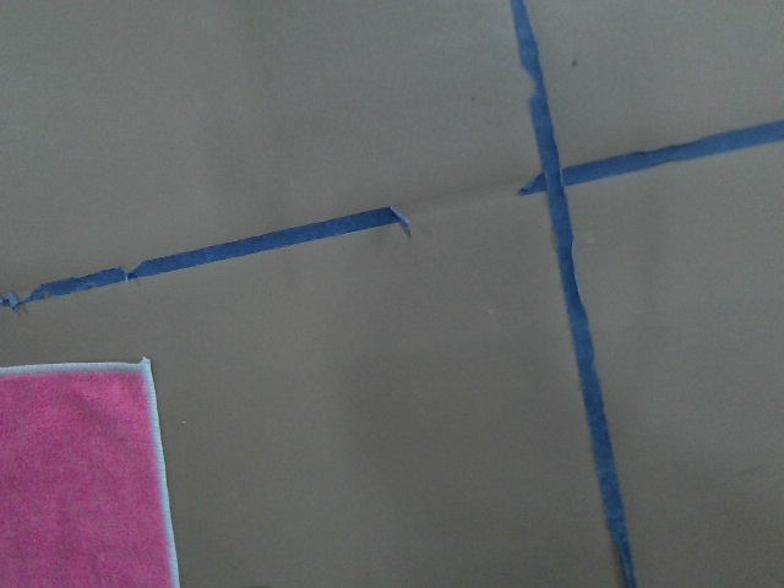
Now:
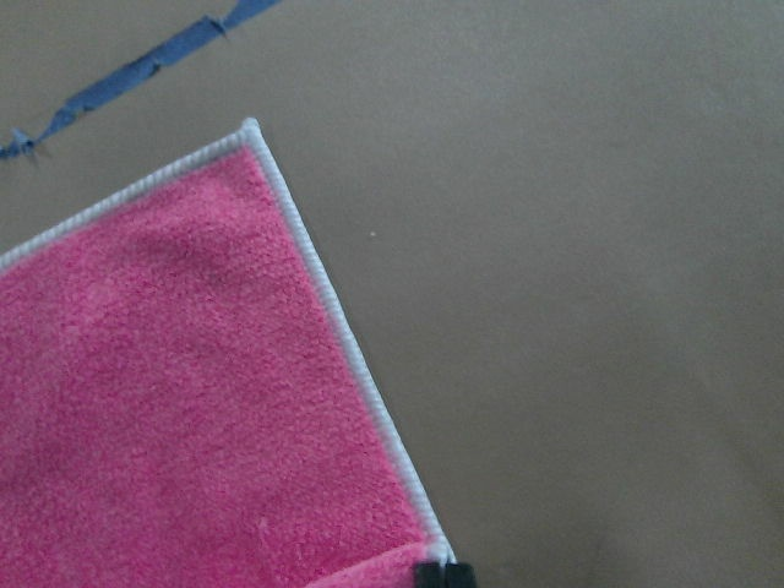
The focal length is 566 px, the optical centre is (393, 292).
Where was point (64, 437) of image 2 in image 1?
[19, 474]
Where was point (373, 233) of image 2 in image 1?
[188, 440]
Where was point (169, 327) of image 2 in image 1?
[78, 443]
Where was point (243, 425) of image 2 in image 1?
[104, 507]
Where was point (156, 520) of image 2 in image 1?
[55, 532]
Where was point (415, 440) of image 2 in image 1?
[182, 550]
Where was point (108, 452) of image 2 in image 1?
[38, 491]
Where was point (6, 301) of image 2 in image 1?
[1, 392]
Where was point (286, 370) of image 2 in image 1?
[130, 493]
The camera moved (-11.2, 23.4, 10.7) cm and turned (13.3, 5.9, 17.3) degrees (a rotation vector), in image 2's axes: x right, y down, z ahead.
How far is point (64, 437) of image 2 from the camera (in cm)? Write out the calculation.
Match in image 1: (19, 474)
Lens distortion: small
Without the rotation = (19, 474) rotated by (-13.3, -5.9, -17.3) degrees = (-22, 799)
Parallax in y = 799 − 437 = 362 px
Pixels from centre = 799 − 292 = 507 px
Depth = (focal length × move down − pixels from centre × move ahead) / parallax = (566 × 23.4 − 507 × 10.7) / 362 = (13244.4 − 5424.9) / 362 = 7819.5 / 362 = 21.6 cm
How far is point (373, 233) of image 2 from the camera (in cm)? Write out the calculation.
Match in image 1: (188, 440)
Lens distortion: small
Without the rotation = (188, 440) rotated by (-13.3, -5.9, -17.3) degrees = (177, 676)
Parallax in y = 676 − 233 = 443 px
Pixels from centre = 676 − 292 = 384 px
Depth = (focal length × move down − pixels from centre × move ahead) / parallax = (566 × 23.4 − 384 × 10.7) / 443 = (13244.4 − 4108.8) / 443 = 9135.6 / 443 = 20.6 cm
